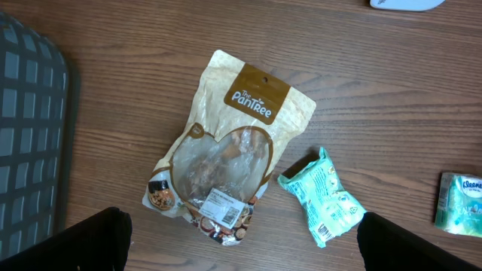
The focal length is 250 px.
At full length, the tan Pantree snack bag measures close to 217mm.
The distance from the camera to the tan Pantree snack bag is 305mm.
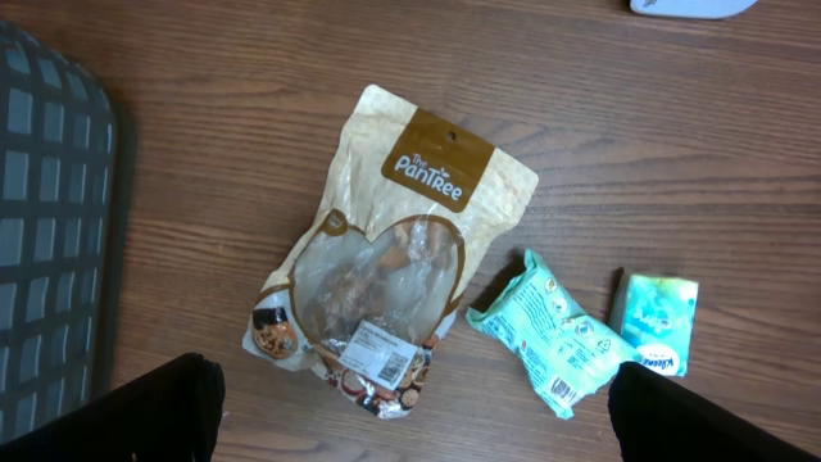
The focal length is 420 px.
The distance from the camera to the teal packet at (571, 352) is 310mm.
